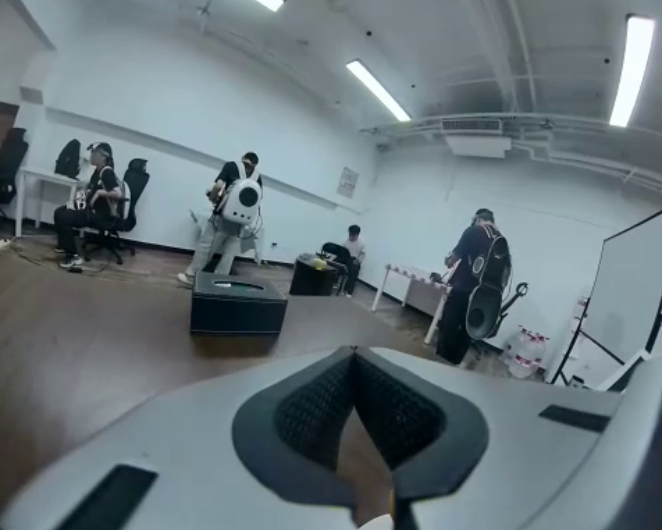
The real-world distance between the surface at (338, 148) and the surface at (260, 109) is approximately 173 cm.
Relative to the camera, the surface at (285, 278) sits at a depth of 364 cm.
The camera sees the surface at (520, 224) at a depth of 258 cm.
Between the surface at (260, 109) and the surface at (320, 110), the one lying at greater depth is the surface at (320, 110).
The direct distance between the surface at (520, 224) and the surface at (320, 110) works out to 414 cm.
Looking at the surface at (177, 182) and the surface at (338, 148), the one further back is the surface at (338, 148).
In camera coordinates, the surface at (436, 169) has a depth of 365 cm.
